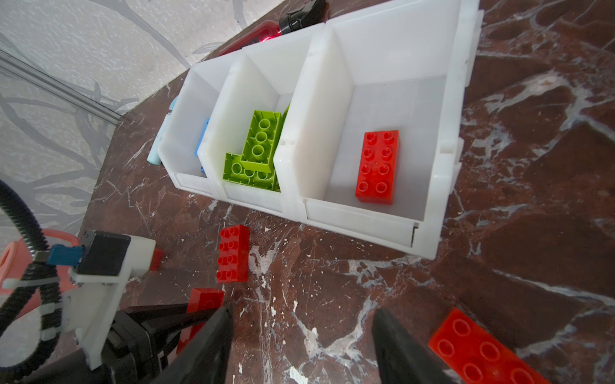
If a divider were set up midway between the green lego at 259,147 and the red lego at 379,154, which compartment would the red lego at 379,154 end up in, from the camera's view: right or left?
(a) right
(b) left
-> a
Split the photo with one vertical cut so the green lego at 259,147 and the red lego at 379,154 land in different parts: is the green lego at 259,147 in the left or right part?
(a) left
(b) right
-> a
